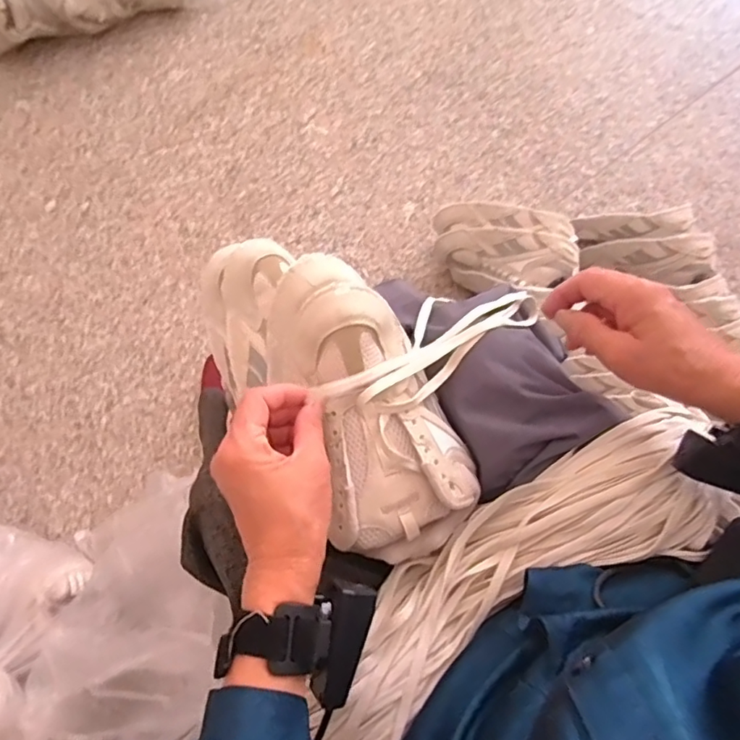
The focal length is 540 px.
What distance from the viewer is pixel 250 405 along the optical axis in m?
0.348

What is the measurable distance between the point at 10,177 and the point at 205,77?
1.374ft

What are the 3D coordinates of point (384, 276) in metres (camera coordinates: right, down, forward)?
(0.026, -0.166, 0.961)

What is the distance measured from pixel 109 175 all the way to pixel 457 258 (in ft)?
2.218

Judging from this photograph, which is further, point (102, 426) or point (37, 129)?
point (37, 129)

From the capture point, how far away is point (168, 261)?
0.981 metres

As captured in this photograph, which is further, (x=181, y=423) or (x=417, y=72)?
(x=417, y=72)

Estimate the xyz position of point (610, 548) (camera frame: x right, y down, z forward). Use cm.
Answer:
(17.0, 12.6, 38.4)

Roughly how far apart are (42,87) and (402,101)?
28.23 inches

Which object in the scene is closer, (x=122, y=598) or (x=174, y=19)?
(x=122, y=598)

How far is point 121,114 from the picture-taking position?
1.060 meters

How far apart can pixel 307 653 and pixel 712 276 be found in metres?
0.802

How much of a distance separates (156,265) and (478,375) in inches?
29.37

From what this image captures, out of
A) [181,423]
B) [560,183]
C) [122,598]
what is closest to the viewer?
[122,598]

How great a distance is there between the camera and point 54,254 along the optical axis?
981mm

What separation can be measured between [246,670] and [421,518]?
0.164 metres

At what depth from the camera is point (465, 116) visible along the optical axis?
104.1 cm

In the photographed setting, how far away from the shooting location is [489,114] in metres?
1.041

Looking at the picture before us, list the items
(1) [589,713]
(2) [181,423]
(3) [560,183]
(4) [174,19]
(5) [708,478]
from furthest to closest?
(4) [174,19], (3) [560,183], (2) [181,423], (5) [708,478], (1) [589,713]

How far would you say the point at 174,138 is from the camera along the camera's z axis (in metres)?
1.046

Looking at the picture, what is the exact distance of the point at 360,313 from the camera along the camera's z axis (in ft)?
1.301

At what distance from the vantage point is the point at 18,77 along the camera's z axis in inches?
42.50

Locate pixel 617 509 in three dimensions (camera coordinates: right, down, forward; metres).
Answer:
(0.177, 0.100, 0.388)
